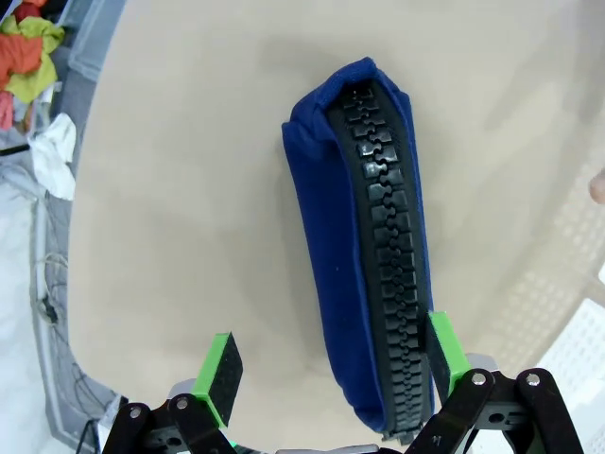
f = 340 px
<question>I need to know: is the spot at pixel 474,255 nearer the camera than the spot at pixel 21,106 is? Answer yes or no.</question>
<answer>Yes</answer>
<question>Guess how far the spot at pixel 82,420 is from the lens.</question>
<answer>The spot at pixel 82,420 sits about 1805mm away.</answer>
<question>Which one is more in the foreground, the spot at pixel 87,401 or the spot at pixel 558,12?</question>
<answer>The spot at pixel 558,12 is closer.</answer>
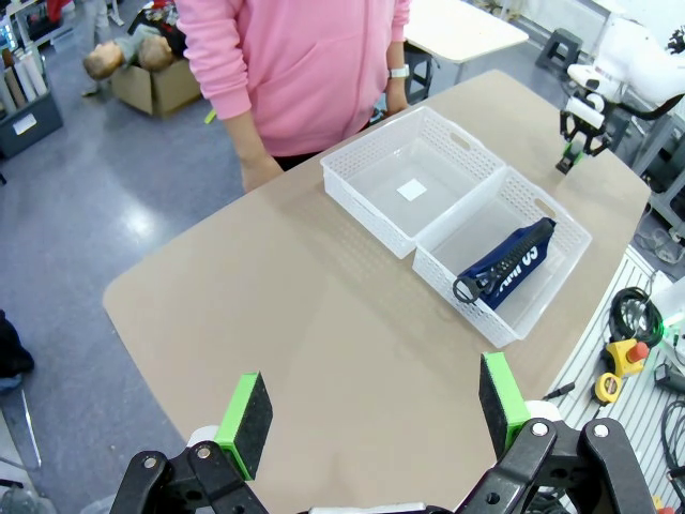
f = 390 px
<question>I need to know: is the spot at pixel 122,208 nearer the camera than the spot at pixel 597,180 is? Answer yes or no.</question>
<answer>No</answer>
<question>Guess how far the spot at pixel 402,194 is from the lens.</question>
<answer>The spot at pixel 402,194 sits about 712mm away.</answer>
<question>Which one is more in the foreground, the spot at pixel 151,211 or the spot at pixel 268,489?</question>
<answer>The spot at pixel 268,489 is closer.</answer>
